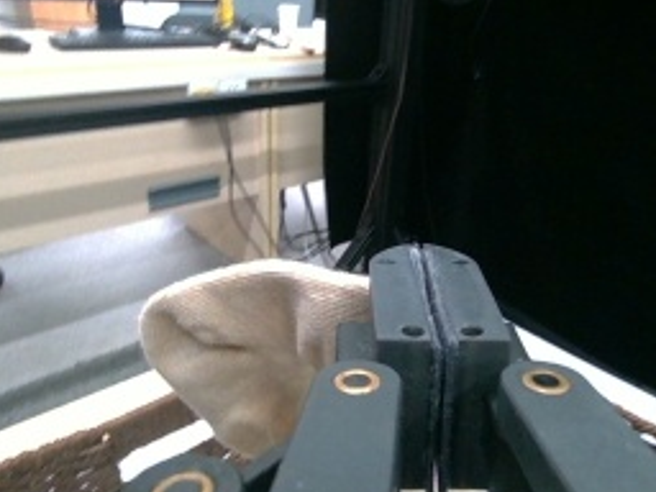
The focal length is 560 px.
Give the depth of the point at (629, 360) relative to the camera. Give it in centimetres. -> It's about 133.0 centimetres away.
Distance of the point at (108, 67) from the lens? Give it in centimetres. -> 129.2 centimetres, roughly.
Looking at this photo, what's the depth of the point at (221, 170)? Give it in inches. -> Depth: 65.6 inches.
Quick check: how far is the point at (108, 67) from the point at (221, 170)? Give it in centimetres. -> Around 45.2 centimetres.
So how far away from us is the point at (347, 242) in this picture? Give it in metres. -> Around 1.843 metres.
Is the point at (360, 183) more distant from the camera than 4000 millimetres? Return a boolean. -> False
